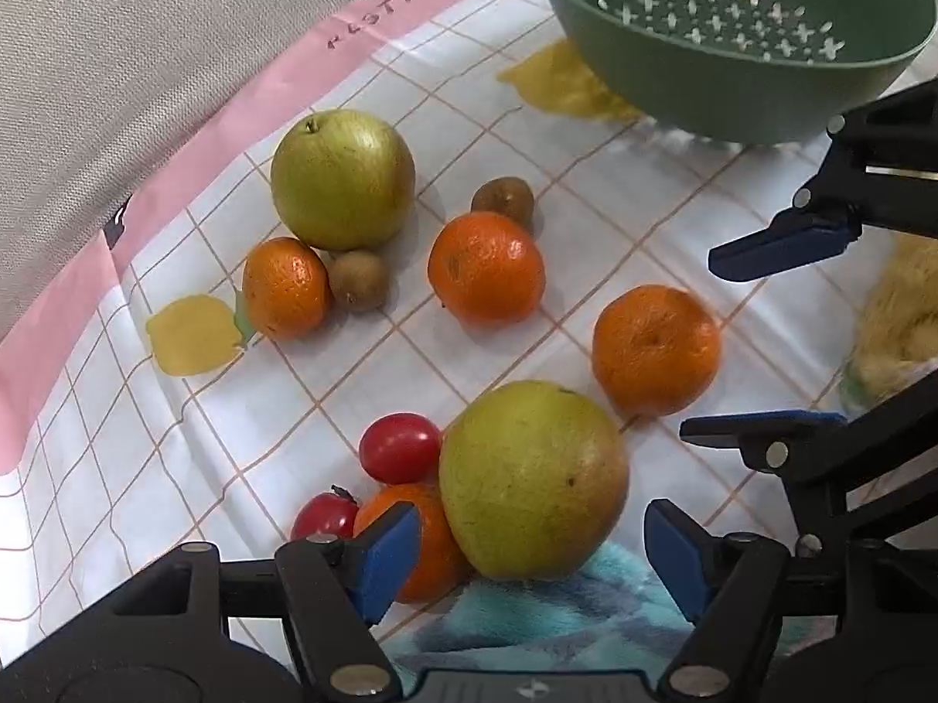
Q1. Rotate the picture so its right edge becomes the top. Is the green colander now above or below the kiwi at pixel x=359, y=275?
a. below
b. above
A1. b

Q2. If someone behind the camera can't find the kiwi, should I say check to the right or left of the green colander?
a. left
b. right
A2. a

